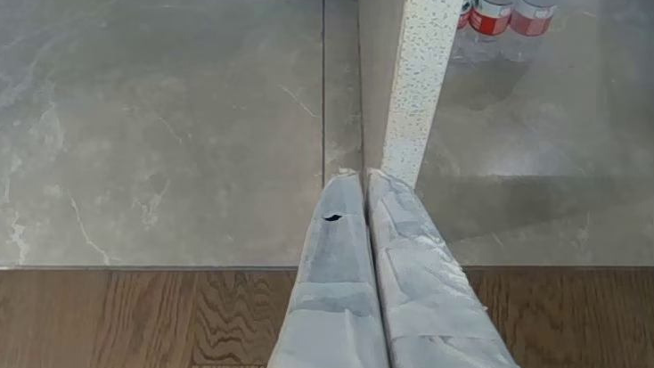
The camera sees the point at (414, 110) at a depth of 52.2 cm.
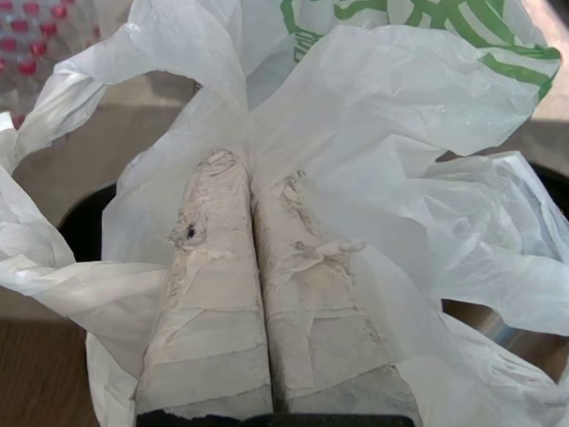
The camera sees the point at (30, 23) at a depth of 95.1 cm.
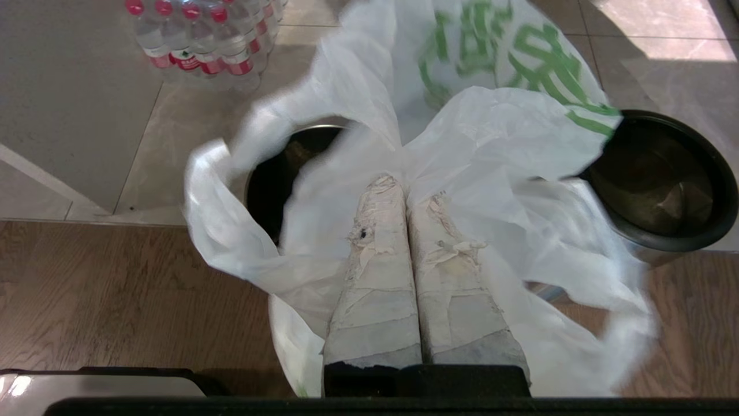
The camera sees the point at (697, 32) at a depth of 103.7 cm.
